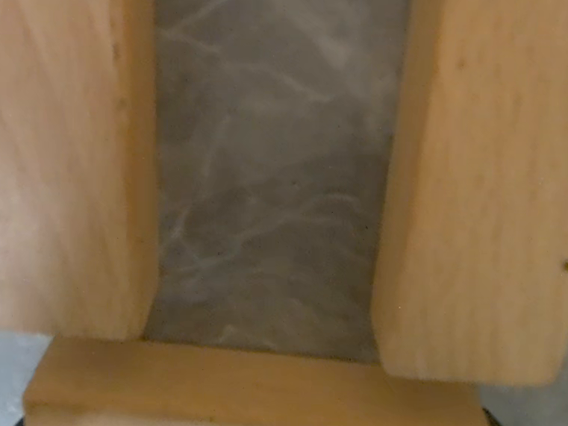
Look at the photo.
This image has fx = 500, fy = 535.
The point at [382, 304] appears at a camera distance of 7.7 cm.
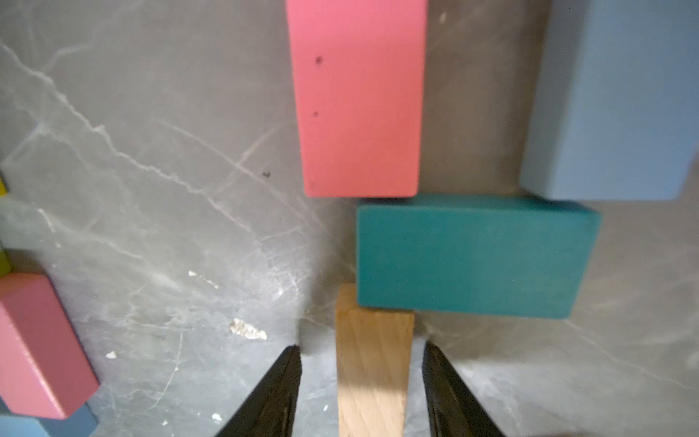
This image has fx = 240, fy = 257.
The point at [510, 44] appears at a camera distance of 6.3 cm.
